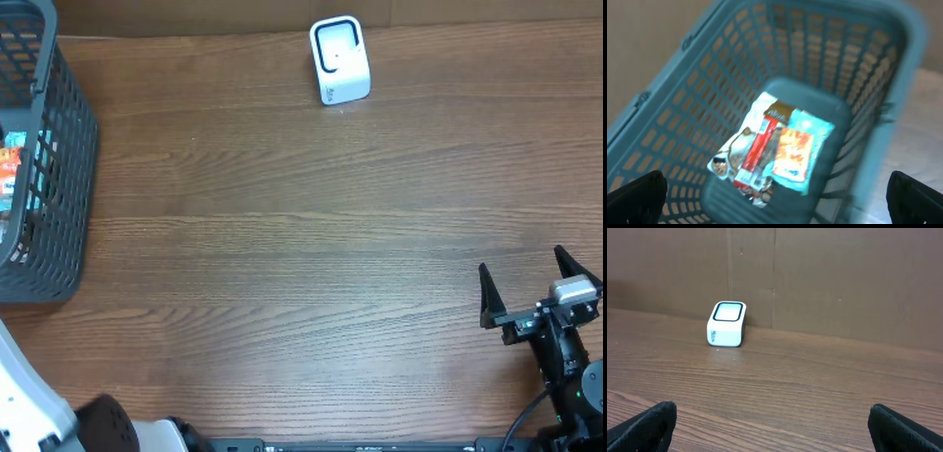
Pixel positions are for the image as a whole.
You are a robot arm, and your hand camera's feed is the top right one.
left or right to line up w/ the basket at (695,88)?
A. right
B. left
B. left
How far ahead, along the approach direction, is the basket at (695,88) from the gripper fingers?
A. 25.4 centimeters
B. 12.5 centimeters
A. 25.4 centimeters
